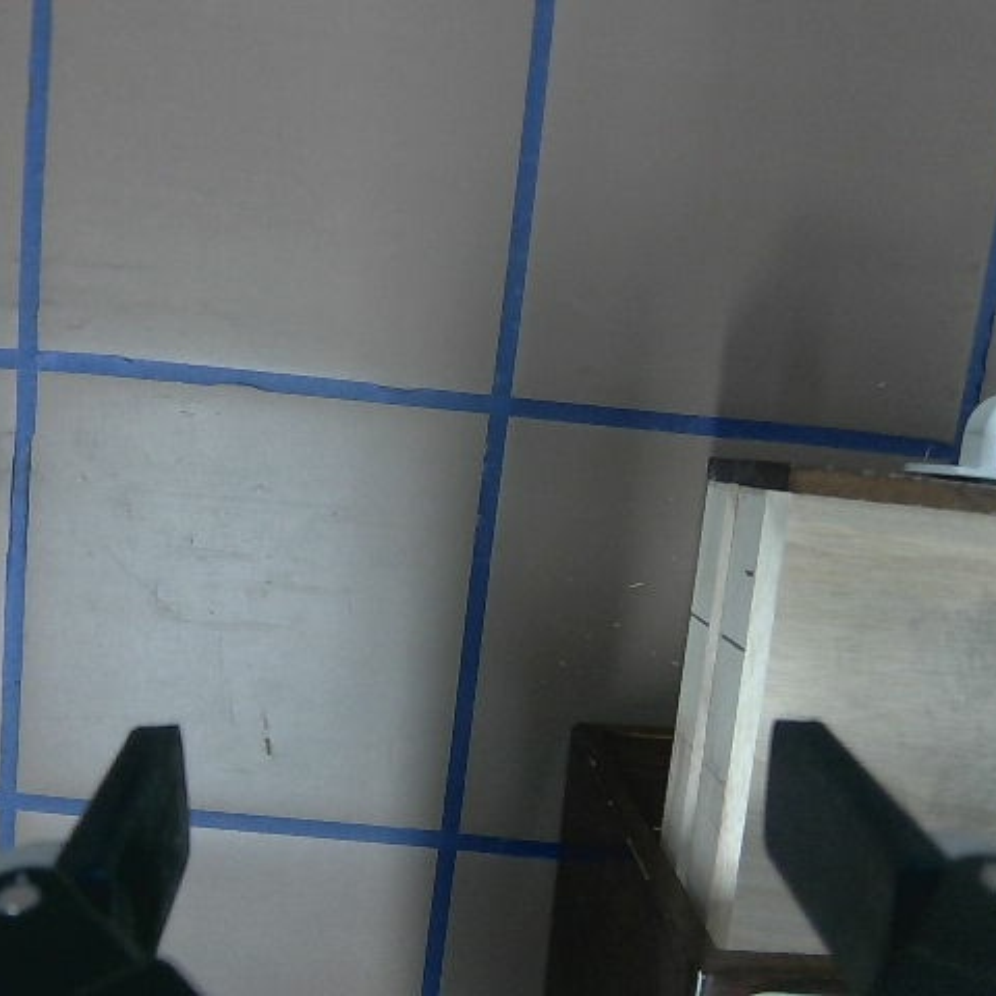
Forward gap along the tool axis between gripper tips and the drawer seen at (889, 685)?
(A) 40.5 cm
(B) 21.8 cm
(B)
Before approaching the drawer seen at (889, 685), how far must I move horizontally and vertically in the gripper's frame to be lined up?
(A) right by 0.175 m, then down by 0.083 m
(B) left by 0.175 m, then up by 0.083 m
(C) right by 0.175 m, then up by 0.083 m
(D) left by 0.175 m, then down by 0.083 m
(A)
